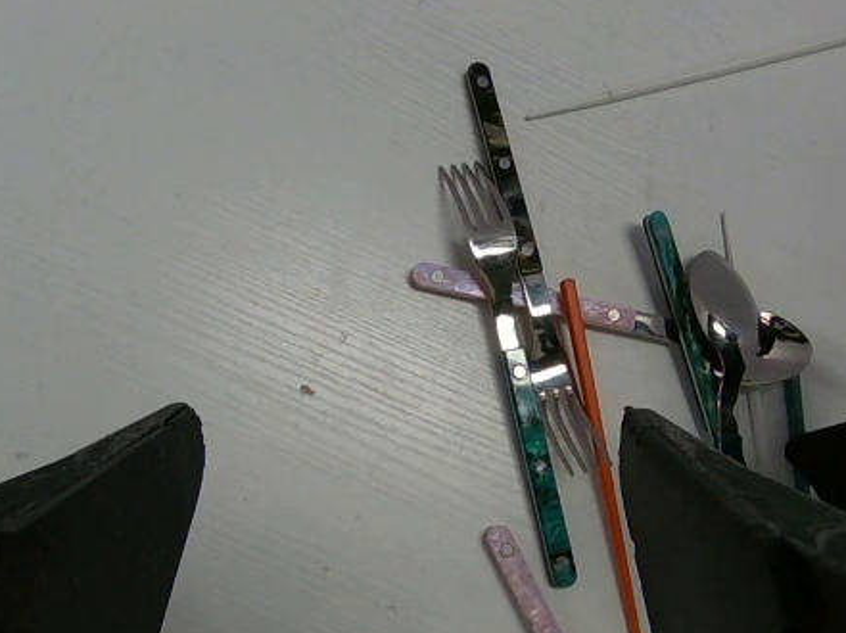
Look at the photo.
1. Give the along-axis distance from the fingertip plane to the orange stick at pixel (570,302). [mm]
165 millimeters.
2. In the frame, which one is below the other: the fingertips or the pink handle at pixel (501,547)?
The pink handle at pixel (501,547).
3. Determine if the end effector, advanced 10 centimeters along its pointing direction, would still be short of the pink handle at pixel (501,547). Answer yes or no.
No.
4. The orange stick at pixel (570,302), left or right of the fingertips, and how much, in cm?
7.0 centimeters to the right.
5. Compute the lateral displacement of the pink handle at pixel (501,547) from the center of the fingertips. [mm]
36 millimeters to the right.
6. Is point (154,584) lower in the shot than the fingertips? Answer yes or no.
Yes.
